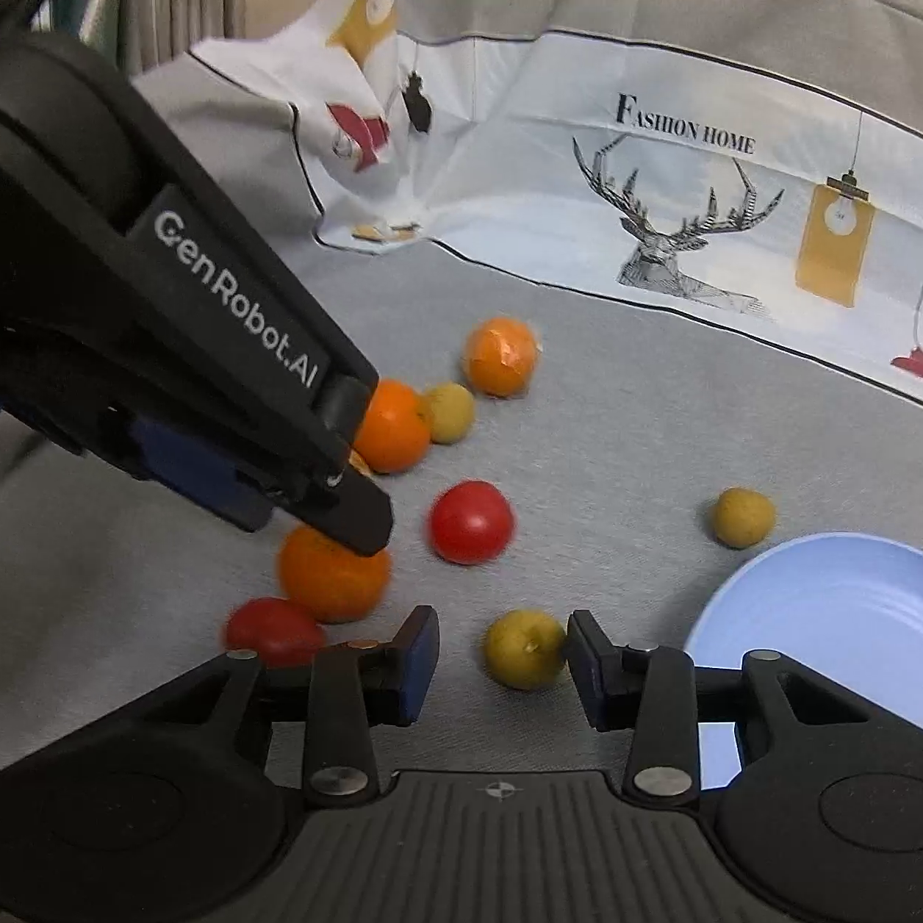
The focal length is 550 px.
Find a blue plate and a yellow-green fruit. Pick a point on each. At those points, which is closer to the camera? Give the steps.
Blue plate: pixel (868, 611), depth ≈ 19.0 cm
Yellow-green fruit: pixel (525, 641), depth ≈ 16.4 cm
Compare the depths: 16.4 < 19.0
Closer: yellow-green fruit
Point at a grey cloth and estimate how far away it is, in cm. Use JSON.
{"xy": [84, 585], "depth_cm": 17.6}
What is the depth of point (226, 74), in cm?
27.5
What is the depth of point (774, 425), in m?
0.284
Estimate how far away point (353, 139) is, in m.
0.367
